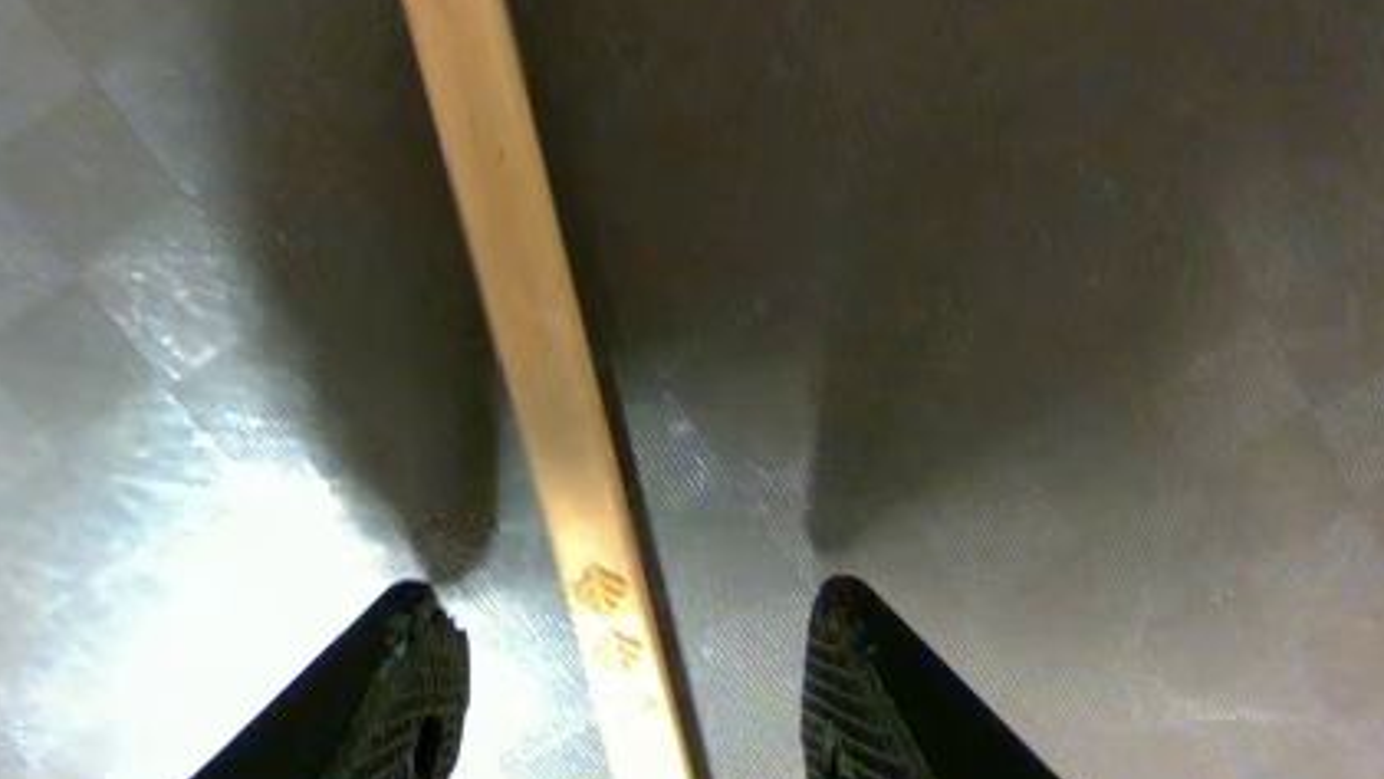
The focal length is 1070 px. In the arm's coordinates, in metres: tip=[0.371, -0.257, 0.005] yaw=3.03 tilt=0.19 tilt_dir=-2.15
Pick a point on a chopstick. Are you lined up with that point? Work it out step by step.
Chopstick: pixel (491, 228)
Spot straight below the gripper: (597, 600)
Error right in the picture ≈ -0.009 m
Error up in the picture ≈ 0.036 m
Picture right, in the arm's axes = (cos(yaw), sin(yaw)) = (cos(3.03), sin(3.03)) = (-0.994, 0.111)
Picture up, in the arm's axes = (-sin(yaw), cos(yaw)) = (-0.111, -0.994)
Move = error right · picture right + error up · picture up = -0.009 · (-0.994, 0.111) + 0.036 · (-0.111, -0.994) = (0.005, -0.037) m
Goal = tip + move = (0.371, -0.257) + (0.005, -0.037) = (0.376, -0.294) m
Distance to move = √(0.005² + (-0.037)²) = 0.037 m
Lined up (within 0.02 m)? 0.037 ≥ 0.02, so no
